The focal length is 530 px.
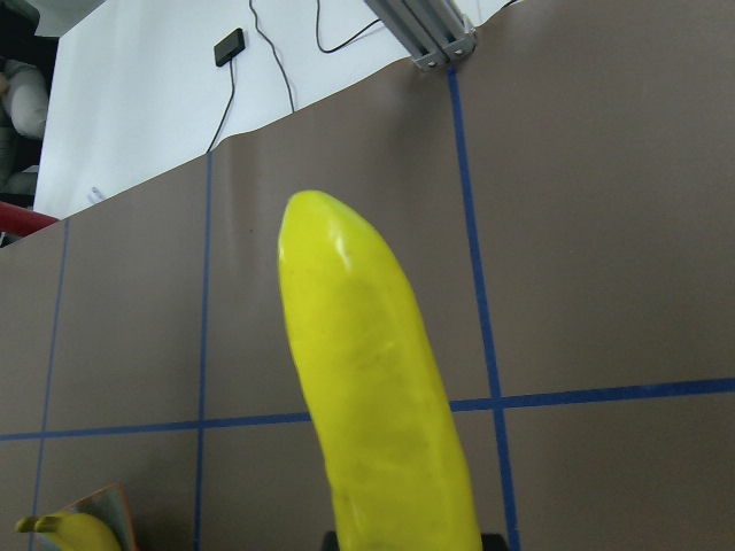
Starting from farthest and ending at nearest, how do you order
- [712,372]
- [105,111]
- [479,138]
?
[105,111]
[479,138]
[712,372]

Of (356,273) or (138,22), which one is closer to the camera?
(356,273)

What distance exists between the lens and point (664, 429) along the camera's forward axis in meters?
0.40

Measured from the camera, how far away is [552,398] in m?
0.45

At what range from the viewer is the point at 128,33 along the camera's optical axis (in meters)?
1.27

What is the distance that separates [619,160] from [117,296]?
2.477ft

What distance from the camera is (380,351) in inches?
5.12

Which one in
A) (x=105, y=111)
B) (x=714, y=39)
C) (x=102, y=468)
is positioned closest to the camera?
(x=714, y=39)

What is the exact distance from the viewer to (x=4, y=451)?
95.9cm

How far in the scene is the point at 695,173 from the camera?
0.43 metres

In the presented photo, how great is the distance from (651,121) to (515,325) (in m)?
0.21

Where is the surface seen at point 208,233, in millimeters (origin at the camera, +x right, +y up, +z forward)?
(-230, 58, 765)

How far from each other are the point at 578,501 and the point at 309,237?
1.277ft

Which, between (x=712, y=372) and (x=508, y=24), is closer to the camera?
(x=712, y=372)

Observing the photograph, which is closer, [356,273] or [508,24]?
[356,273]

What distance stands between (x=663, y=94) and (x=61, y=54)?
5.111 ft

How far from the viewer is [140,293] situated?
0.83 metres

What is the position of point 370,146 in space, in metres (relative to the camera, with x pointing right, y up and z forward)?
(0.003, 0.151, 0.630)

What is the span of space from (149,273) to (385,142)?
44.1 centimetres

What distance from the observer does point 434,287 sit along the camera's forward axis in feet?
1.78

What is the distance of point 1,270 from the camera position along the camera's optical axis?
112.7cm

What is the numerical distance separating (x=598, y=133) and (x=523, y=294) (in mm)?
161

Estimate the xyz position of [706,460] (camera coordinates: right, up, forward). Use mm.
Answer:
(248, -137, 385)
